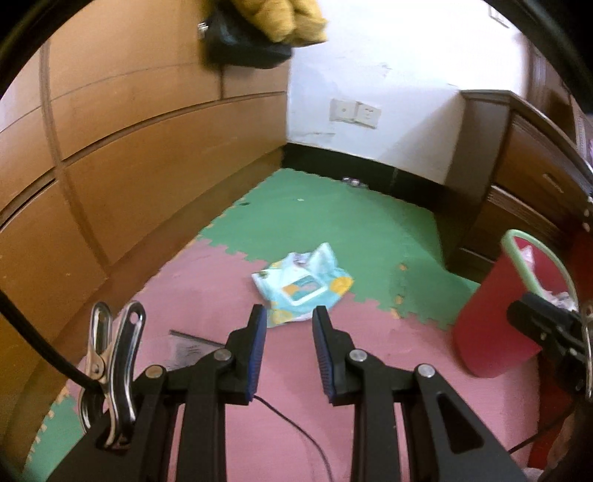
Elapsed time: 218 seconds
Is the spot at pixel (393,218) or the spot at pixel (297,326) the nearer one?
Answer: The spot at pixel (297,326).
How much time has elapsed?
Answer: 218 seconds have elapsed.
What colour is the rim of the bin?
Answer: The rim of the bin is green.
From the camera's point of view, is the spot at pixel (335,221) more than 0.33 meters away? Answer yes or no.
Answer: Yes.
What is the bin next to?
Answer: A dark wooden cabinet
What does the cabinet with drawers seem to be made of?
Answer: Dark brown wood
I want to know how far the floor mat @ (344,219) is from the camera. Roughly is fine.
Answer: 0.69 meters.
From the camera, how far is the spot at pixel (340,225)? Roughly is fine.
Answer: 0.67 meters.
